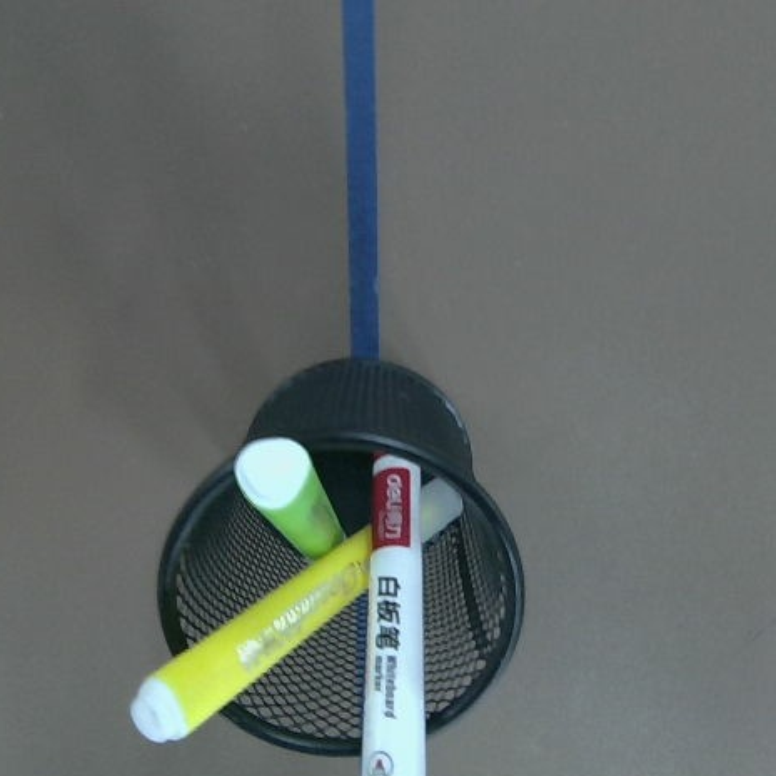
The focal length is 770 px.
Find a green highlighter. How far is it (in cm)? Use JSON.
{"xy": [277, 479], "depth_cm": 15.6}
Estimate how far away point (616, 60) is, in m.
0.242
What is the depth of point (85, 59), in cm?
24.4
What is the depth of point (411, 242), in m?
0.258
